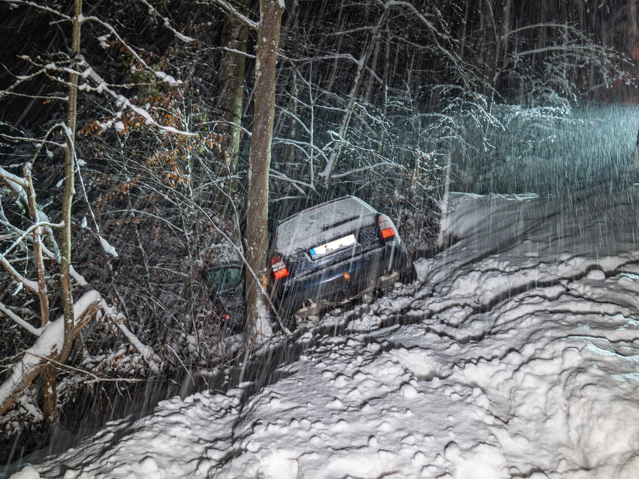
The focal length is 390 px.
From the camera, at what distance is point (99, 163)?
26.5 ft

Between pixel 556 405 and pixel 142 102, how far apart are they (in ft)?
17.4

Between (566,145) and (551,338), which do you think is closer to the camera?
(551,338)

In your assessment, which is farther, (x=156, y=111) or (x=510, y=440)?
(x=156, y=111)

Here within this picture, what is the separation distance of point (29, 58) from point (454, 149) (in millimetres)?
10439

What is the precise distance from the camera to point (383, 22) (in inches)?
330

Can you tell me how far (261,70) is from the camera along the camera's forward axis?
203 inches

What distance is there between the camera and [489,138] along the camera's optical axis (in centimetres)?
1413

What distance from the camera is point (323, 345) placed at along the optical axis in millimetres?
4341

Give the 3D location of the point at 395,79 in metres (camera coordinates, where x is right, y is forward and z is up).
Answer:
(2.58, 12.94, 5.37)

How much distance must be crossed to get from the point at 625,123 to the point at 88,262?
2712 centimetres

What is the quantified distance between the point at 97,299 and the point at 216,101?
4878 mm

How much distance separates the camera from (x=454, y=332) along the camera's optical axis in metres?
4.23

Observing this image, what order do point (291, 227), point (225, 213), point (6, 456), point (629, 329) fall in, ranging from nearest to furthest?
1. point (629, 329)
2. point (6, 456)
3. point (291, 227)
4. point (225, 213)

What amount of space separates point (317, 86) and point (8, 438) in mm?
8826

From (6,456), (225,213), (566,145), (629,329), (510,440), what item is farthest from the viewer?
(566,145)

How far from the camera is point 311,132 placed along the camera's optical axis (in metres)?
8.74

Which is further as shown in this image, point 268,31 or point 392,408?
point 268,31

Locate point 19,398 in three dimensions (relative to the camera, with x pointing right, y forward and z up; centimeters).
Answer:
(-320, 439, -171)

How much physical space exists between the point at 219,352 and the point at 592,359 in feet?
14.9

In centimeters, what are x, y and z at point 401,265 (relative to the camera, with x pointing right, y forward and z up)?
(118, 550, -38)

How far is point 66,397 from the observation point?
5064 mm

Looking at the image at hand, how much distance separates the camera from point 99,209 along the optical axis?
5759 millimetres
